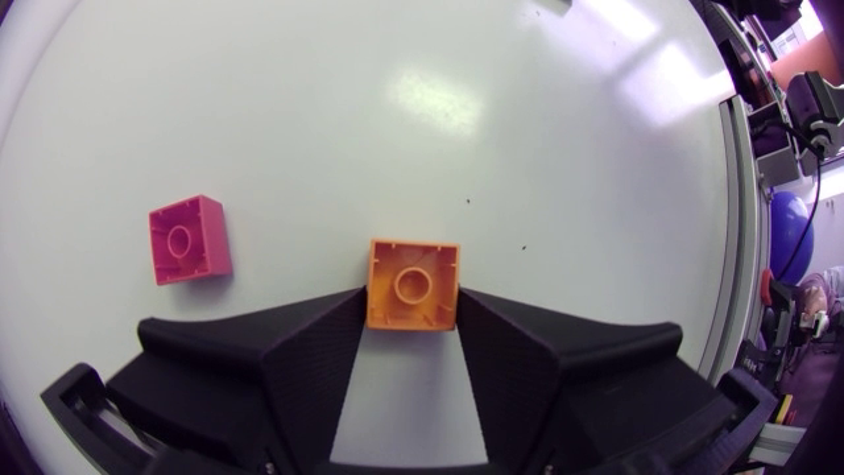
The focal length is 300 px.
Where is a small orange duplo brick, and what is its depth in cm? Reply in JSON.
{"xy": [412, 280], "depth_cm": 9.4}
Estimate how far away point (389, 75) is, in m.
0.138
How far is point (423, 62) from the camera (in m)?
0.141
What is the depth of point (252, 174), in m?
0.123
